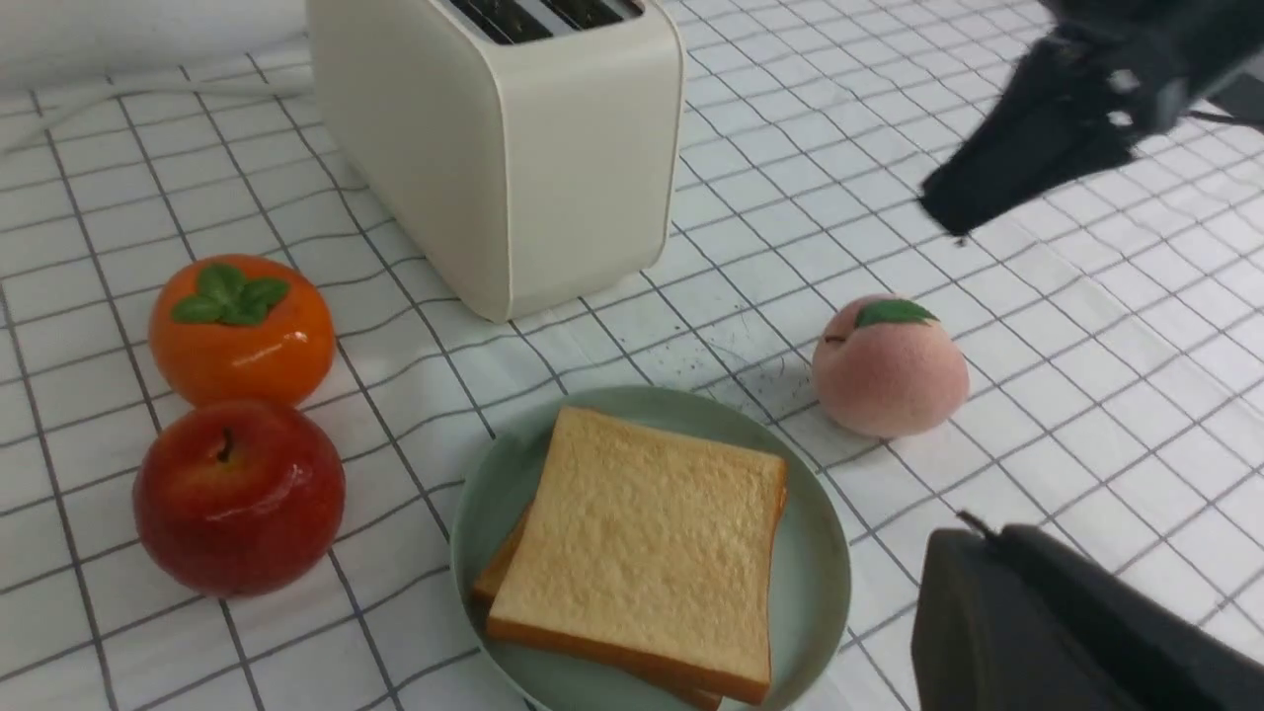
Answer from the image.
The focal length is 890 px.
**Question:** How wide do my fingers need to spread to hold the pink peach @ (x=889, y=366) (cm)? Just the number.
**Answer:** 7.1

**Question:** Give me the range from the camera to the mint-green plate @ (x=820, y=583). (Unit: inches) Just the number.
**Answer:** 16.3

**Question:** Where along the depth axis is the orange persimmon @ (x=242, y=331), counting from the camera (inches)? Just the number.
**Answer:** 16.0

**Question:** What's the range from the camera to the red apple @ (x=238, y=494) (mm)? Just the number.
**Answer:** 337

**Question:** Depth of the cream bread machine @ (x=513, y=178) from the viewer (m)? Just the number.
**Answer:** 0.413

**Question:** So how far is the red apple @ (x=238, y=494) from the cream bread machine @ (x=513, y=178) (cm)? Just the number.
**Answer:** 18.1

